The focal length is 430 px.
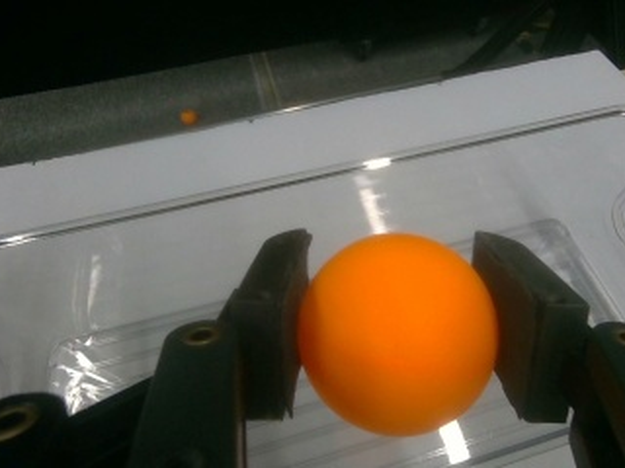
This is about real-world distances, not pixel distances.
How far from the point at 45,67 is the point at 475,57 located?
3.962 feet

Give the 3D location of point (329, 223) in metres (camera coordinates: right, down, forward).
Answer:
(0.009, -0.005, 0.218)

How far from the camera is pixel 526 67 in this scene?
277 mm

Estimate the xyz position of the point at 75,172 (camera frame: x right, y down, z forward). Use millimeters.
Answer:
(-132, -34, 249)

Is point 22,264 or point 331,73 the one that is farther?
point 331,73

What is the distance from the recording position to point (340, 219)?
0.219 m

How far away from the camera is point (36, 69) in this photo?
1166mm

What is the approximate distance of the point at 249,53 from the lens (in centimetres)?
130.3

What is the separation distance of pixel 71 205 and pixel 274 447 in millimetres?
166

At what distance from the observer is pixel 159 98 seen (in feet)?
4.134

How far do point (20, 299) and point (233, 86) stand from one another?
1.204 metres

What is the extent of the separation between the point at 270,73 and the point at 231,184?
1.154 m

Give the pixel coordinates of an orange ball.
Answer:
[397, 332]

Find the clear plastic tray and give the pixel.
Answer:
(565,176)

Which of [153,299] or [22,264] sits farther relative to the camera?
[153,299]

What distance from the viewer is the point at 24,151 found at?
1190 mm

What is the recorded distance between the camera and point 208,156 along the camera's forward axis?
25.0 cm

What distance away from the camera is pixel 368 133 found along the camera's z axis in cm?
25.4

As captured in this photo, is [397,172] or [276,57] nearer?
[397,172]
